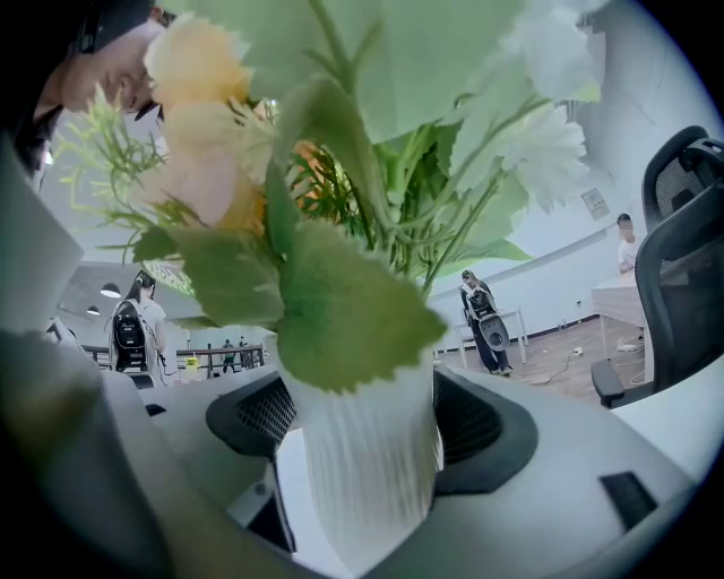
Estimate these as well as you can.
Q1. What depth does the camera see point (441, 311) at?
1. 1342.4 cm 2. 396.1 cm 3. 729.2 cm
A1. 2.

